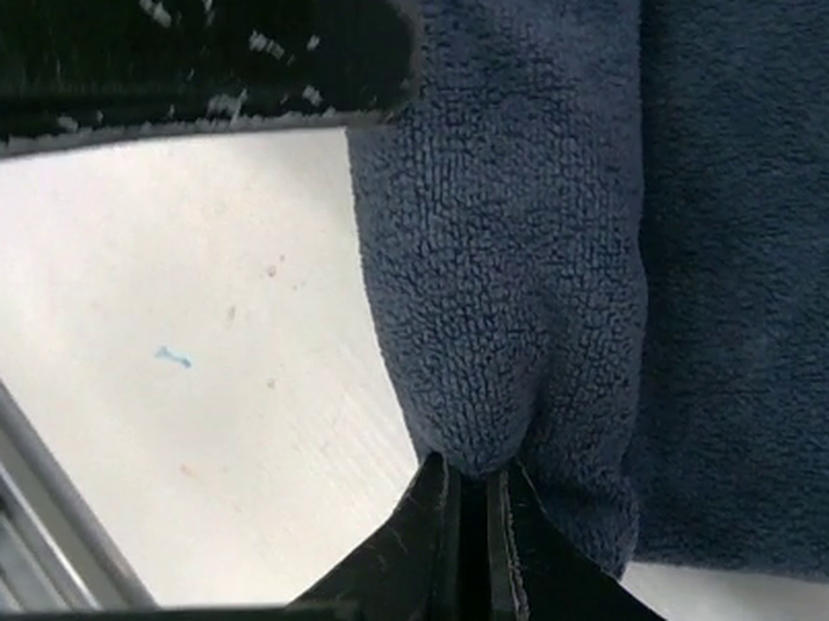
1. Which way is the grey cloth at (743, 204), left or right of the gripper jaws?
right
2. What is the projected distance from the fingertips to the grey cloth along the approach direction, in inches? Leave out the unit.
1.5
